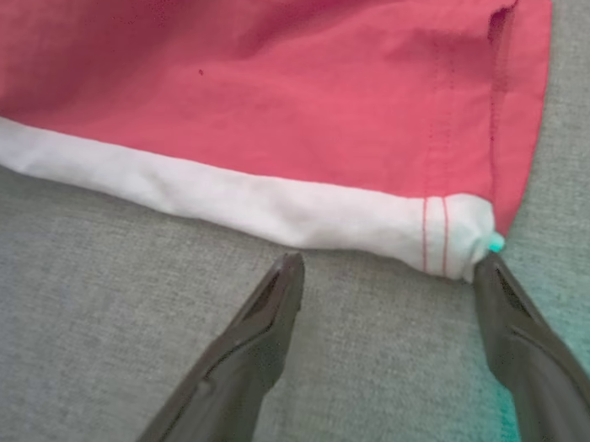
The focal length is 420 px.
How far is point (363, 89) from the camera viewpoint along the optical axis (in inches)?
5.19

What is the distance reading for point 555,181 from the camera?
0.339 ft

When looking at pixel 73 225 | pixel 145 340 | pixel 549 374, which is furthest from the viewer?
pixel 73 225

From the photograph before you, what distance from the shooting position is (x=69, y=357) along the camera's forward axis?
0.406 feet

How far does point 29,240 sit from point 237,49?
9.1cm

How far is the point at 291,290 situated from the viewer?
0.319ft

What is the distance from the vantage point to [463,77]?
12.2 centimetres

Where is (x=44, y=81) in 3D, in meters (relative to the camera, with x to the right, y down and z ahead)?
(-0.079, -0.045, 0.150)

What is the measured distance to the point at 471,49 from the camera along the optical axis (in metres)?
0.118

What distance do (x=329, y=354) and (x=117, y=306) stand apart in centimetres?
6.2

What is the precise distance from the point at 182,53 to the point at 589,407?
0.153m

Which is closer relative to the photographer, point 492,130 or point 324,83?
point 492,130

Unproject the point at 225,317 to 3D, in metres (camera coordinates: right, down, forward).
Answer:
(-0.018, 0.025, 0.114)

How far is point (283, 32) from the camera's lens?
152 millimetres

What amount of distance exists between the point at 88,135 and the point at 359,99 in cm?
9.0

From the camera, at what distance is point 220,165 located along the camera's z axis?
131mm

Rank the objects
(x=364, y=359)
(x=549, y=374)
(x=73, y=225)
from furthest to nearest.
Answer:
(x=73, y=225)
(x=364, y=359)
(x=549, y=374)

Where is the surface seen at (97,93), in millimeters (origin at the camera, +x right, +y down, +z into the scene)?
(-64, -42, 154)

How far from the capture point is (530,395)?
0.064 meters

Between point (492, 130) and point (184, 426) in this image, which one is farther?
point (492, 130)

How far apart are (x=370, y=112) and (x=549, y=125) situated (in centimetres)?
5.4

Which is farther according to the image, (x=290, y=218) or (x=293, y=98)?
(x=293, y=98)

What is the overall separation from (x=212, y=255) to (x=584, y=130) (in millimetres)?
114
